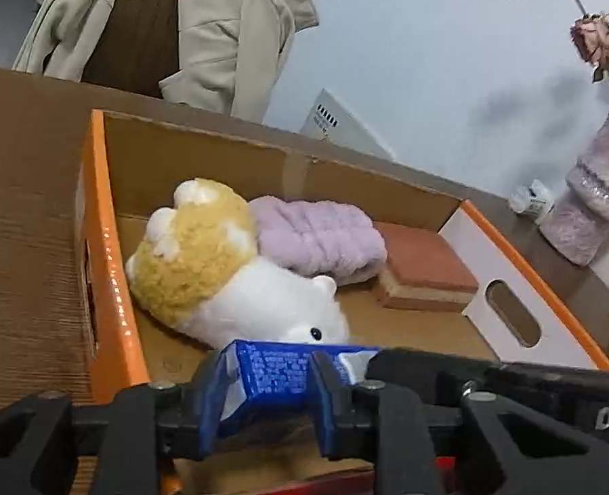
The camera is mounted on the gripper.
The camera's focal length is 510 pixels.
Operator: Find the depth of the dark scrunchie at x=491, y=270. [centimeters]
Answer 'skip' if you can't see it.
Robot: skip
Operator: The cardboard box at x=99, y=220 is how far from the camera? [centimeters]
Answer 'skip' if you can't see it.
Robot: approximately 19.0 centimeters
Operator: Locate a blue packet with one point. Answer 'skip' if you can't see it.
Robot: x=272, y=369
